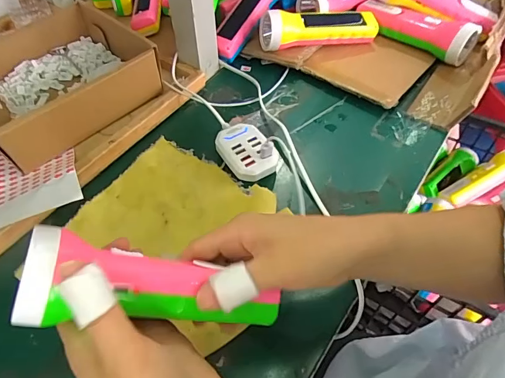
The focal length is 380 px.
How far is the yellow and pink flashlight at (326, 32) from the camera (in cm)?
53.1
